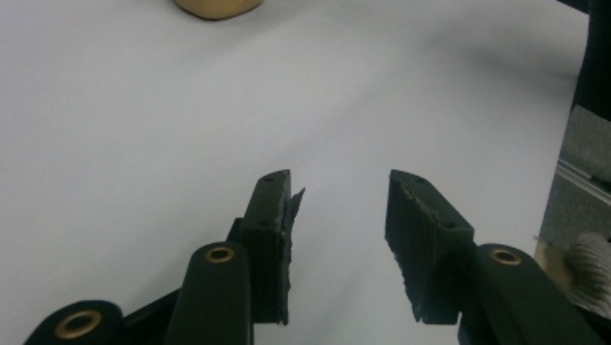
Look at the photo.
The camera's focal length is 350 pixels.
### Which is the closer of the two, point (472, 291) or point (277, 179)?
Point (472, 291)

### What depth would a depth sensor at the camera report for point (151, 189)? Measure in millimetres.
~184 mm

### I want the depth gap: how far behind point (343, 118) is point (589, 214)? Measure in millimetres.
~903 mm

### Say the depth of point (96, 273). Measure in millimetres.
~154 mm

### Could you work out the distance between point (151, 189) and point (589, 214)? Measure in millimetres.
~1422 mm

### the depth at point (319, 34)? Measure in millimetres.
~297 mm

